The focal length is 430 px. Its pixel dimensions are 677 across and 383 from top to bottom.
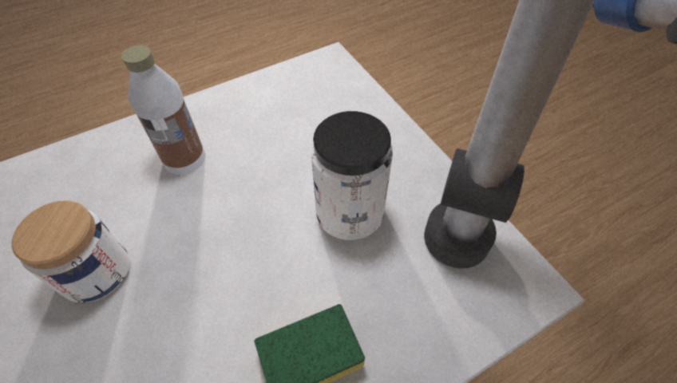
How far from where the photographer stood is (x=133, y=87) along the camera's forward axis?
1.551 ft

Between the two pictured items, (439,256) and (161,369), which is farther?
(439,256)

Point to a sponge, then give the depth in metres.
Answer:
[310,349], 0.415 metres

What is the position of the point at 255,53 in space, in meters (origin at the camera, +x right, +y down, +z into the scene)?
(-0.337, -0.556, 1.722)

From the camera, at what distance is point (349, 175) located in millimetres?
415

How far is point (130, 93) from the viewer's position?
1.579ft

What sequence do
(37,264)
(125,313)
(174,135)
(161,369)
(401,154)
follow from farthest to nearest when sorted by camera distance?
(401,154) → (174,135) → (125,313) → (161,369) → (37,264)

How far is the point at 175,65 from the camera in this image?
66.30 inches

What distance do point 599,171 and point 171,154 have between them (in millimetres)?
1326

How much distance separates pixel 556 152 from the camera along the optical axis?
140.7 cm

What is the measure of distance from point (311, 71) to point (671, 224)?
1.19m

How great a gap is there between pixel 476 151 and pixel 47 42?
79.29 inches

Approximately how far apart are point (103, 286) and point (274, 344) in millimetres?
202

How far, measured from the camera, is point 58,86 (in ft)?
5.29

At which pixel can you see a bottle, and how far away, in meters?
(163, 112), 0.492 meters

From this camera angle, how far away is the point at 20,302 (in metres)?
0.48

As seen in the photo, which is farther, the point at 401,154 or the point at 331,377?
the point at 401,154

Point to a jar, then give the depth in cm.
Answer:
[350, 173], 41.3 cm

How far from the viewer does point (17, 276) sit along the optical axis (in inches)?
19.46

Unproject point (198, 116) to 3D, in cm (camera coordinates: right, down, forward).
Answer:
(-21.2, -11.4, 64.6)
